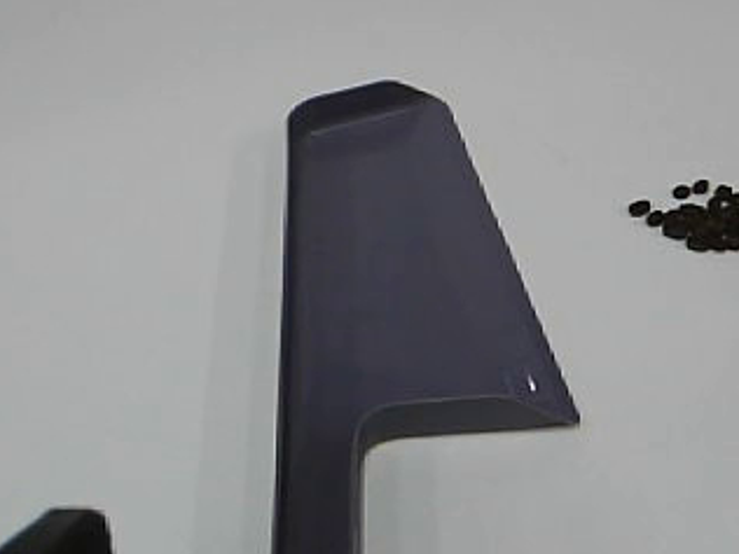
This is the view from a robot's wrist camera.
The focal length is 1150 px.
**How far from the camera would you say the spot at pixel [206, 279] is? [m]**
0.501 meters

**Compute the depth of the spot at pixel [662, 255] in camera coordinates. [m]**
0.500 meters

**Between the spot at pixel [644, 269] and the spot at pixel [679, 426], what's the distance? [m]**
0.082 meters

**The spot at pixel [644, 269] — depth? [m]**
0.495 meters

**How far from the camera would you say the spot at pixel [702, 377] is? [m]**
0.455 meters

